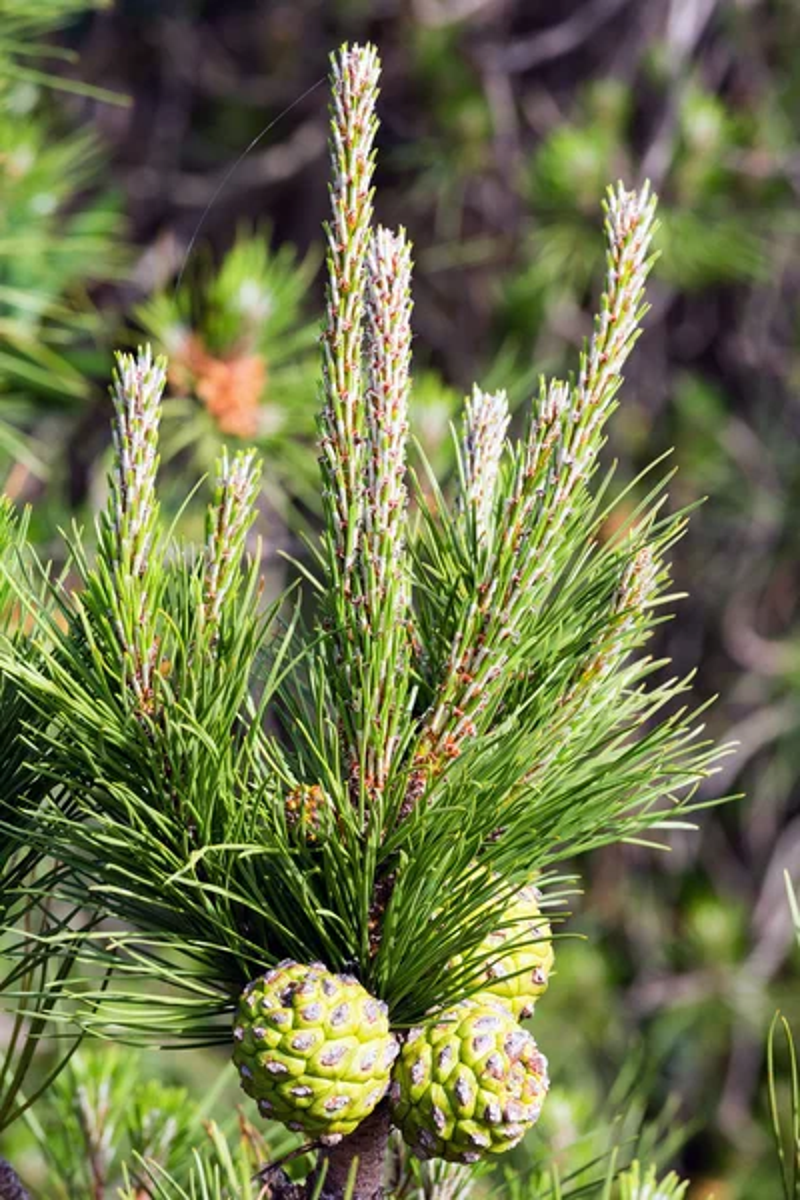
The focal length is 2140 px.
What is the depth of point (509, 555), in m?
0.775
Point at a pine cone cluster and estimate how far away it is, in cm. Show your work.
Position in the image: (419, 1071)
Edges: (239, 1067), (531, 1039)
Apparent size = sqrt((531 - 239)^2 + (1067 - 1039)^2) = 293 px
Real size: about 10.4 cm
Distance from the camera = focal length * real size / apparent size = 2140 * 10.4 / 293 = 76.0 cm
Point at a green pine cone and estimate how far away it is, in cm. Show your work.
Position in the image: (313, 1049)
Edges: (273, 971), (353, 1129)
Apparent size = sqrt((353 - 273)^2 + (1129 - 971)^2) = 177 px
Real size: about 6.2 cm
Distance from the camera = focal length * real size / apparent size = 2140 * 6.2 / 177 = 75.0 cm
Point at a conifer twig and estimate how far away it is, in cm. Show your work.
Position in the image: (545, 493)
Edges: (441, 769), (653, 201)
Apparent size = sqrt((653 - 441)^2 + (769 - 201)^2) = 606 px
Real size: about 21.8 cm
Distance from the camera = focal length * real size / apparent size = 2140 * 21.8 / 606 = 77.0 cm
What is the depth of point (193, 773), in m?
0.771
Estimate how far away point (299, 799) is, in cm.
78.6
